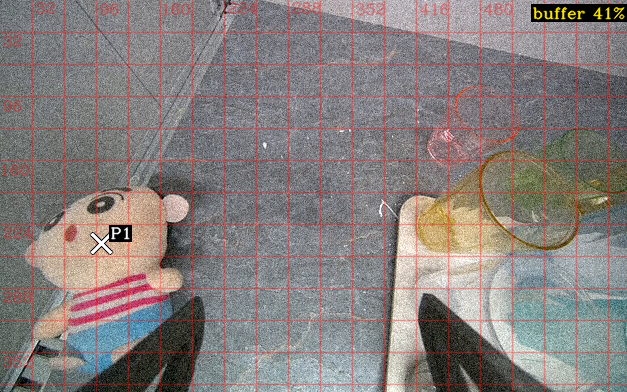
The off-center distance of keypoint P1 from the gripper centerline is 0.202 metres left.
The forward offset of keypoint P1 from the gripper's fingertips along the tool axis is 0.102 metres.
